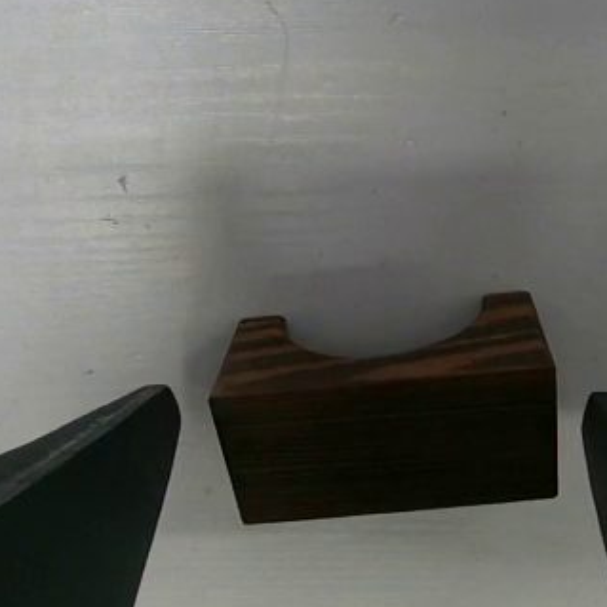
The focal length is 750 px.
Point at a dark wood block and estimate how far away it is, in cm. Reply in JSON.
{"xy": [446, 423], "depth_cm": 12.8}
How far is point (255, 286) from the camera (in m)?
0.15
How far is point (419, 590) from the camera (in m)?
0.19
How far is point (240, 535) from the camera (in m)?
0.18
